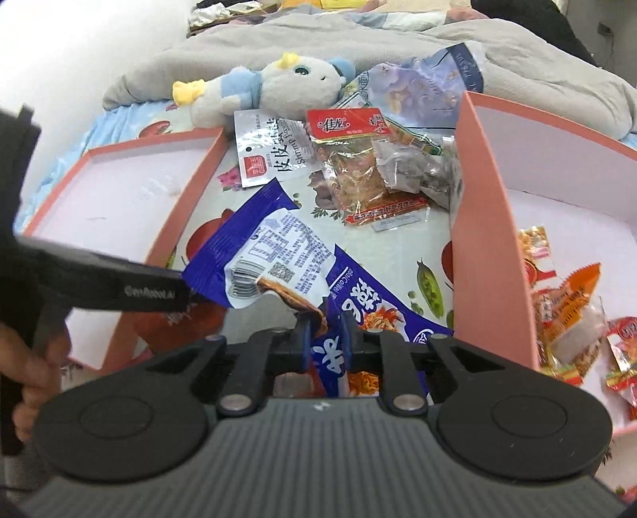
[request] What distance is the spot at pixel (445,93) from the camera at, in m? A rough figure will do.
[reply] Maybe 0.33 meters.
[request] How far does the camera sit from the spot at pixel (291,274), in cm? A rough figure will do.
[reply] Approximately 14 centimeters.
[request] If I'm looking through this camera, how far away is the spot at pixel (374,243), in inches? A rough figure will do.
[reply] Close to 11 inches.
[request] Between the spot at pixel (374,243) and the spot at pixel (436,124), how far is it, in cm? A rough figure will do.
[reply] About 22 centimeters apart.
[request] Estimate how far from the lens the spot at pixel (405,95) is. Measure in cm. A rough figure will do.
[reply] Looks like 37 centimeters.
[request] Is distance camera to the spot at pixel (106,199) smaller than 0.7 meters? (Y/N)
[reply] Y
